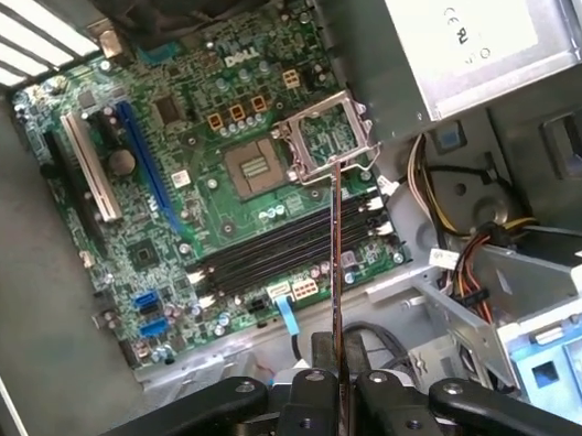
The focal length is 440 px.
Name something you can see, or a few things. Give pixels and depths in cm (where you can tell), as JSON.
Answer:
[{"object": "socket", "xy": [327, 145], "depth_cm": 34.7}, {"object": "ram", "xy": [336, 283]}]

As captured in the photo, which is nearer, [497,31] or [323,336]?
[323,336]

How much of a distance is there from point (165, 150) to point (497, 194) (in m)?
0.273

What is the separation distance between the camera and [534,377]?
0.199 meters

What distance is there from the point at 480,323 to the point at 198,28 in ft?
0.831

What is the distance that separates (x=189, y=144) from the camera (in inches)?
13.72

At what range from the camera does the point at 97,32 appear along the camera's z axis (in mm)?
319

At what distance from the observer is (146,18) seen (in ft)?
0.849

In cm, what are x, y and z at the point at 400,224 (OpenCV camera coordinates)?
(9.1, 0.5, 35.8)

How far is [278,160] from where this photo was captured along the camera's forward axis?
13.61 inches

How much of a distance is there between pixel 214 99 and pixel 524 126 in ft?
0.763

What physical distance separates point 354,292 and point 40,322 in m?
0.230

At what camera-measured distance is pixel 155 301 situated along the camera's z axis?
1.151 ft

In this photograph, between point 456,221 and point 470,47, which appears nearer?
point 470,47

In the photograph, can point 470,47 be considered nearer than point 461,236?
Yes

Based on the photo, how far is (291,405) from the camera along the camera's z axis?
10.2cm

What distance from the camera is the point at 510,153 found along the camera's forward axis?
1.131 feet

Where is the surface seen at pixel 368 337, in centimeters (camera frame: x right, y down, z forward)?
(6.6, 10.2, 36.7)
